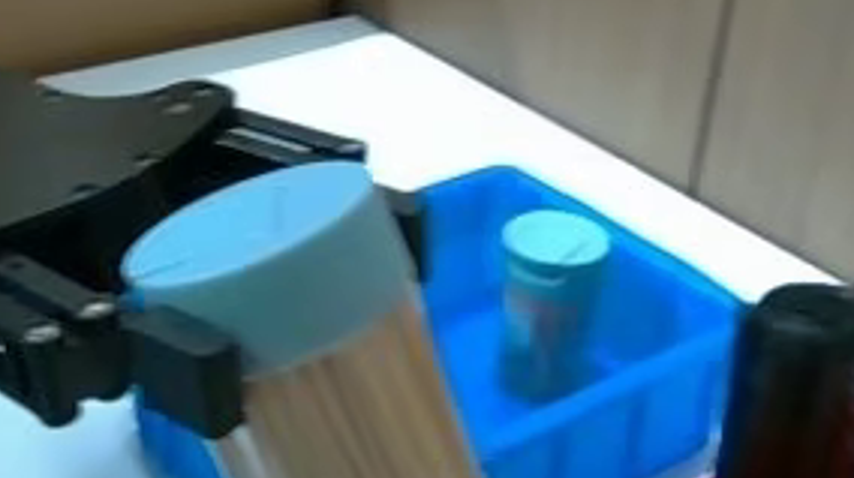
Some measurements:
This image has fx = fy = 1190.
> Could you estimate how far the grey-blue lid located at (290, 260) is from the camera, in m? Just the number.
0.20
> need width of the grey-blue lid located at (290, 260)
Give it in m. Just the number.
0.04
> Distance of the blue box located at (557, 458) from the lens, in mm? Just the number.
465
